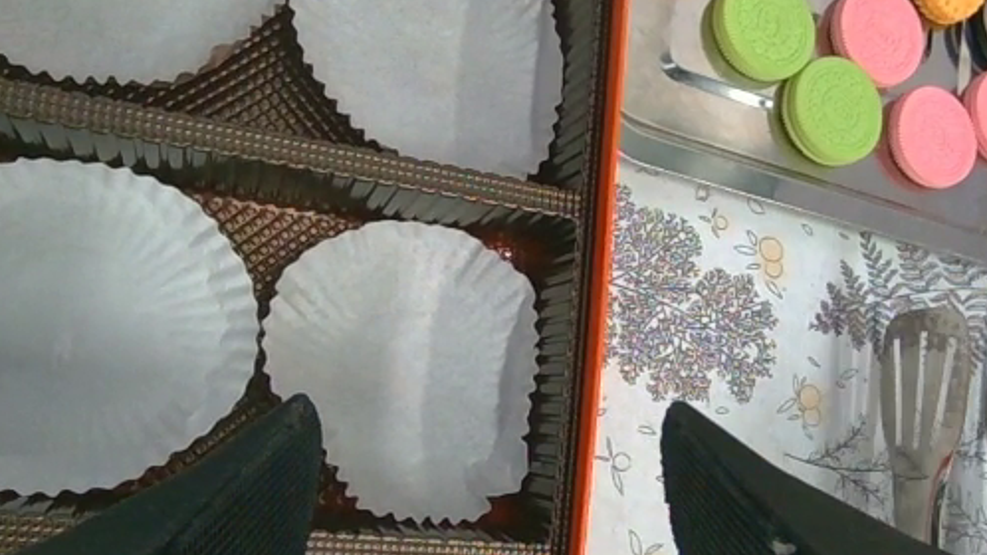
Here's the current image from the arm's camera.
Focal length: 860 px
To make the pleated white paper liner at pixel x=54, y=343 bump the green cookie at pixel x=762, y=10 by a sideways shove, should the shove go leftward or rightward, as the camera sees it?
rightward
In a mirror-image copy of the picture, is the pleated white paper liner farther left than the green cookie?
no
